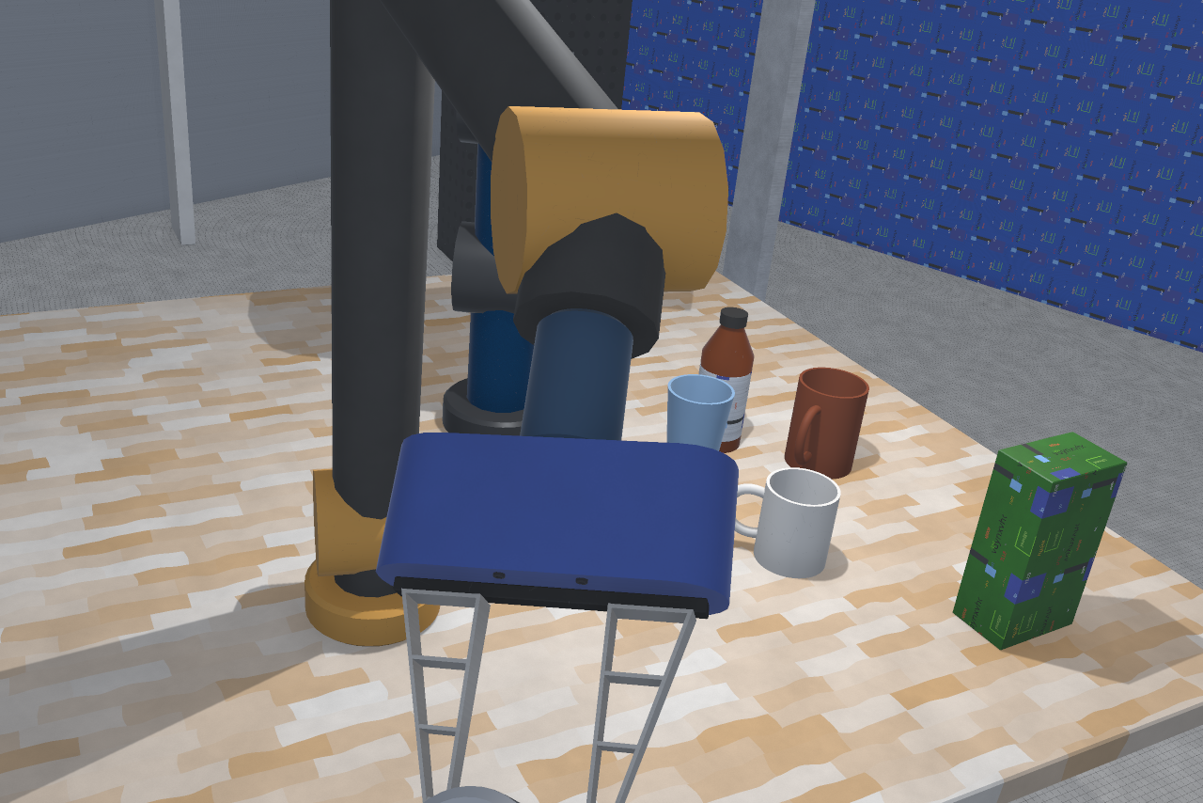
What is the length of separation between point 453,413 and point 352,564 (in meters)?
0.358

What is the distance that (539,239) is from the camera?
51.2cm

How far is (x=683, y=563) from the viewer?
0.448 m

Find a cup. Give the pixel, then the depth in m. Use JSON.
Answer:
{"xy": [698, 416], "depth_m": 1.181}

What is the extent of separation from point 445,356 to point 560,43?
2.937 feet

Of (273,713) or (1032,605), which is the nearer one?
(273,713)

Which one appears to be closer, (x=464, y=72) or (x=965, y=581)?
(x=464, y=72)

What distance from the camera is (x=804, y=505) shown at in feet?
3.480

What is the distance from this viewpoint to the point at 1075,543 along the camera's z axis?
1.008m

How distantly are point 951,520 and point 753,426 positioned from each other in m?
0.260

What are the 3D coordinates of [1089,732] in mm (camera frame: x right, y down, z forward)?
(398, 269, 940)

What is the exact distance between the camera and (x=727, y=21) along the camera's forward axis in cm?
490.2

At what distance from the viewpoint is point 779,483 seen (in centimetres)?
112.2

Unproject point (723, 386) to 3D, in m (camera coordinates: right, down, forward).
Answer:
(0.129, -0.015, 1.225)

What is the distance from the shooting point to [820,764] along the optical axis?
2.882 ft

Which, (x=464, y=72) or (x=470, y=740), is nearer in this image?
(x=464, y=72)

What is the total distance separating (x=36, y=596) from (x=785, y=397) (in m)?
0.869

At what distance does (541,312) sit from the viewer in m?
0.520
